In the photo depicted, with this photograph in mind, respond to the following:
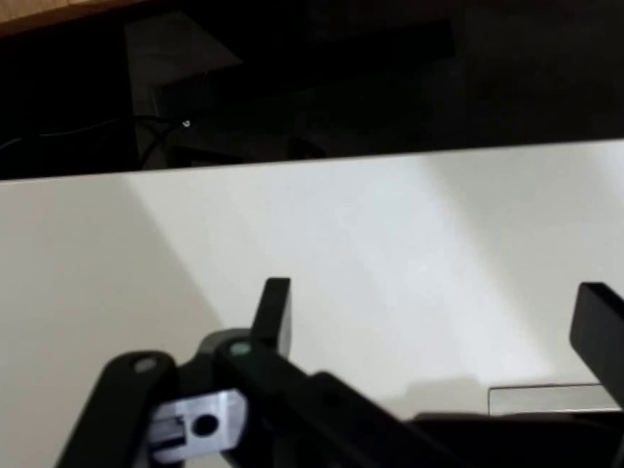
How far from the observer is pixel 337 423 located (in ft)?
0.279

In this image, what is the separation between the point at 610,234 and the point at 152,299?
310 millimetres

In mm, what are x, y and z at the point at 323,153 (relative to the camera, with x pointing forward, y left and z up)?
(1338, -30, 203)

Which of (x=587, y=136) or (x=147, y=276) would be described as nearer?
(x=147, y=276)

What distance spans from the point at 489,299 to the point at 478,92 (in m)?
1.048

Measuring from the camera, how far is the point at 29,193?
1.253ft

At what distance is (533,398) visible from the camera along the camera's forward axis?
345 mm

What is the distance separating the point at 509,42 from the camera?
1.255 metres

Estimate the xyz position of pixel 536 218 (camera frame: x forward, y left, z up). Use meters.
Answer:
(0.335, -0.146, 0.010)

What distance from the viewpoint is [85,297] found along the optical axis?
1.255 ft

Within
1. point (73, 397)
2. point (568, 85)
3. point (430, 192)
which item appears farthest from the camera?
point (568, 85)

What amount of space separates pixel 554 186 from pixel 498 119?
40.12 inches

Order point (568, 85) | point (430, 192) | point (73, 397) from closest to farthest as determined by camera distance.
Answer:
point (430, 192)
point (73, 397)
point (568, 85)

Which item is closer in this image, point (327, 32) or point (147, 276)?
point (147, 276)

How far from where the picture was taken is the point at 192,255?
1.210 feet

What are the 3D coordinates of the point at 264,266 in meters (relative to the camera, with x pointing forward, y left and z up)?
(0.362, 0.032, -0.023)

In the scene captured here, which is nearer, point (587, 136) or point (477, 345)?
point (477, 345)

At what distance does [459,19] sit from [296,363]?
45.06 inches

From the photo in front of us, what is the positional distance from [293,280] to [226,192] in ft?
0.248

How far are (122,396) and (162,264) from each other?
28.2cm

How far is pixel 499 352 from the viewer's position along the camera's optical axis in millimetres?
346

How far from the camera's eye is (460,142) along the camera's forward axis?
129.2cm

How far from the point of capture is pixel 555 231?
33.4 cm
